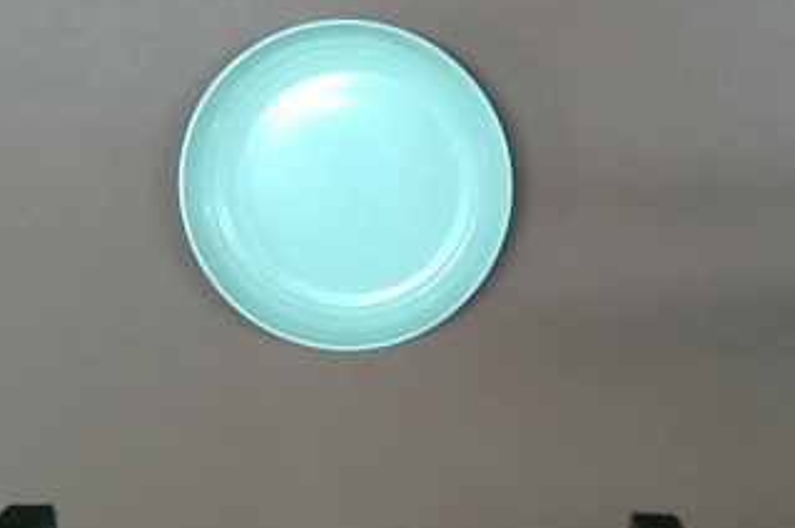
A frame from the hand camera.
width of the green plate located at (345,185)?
about 20.1 centimeters

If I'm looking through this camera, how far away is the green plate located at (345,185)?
about 59.9 centimeters

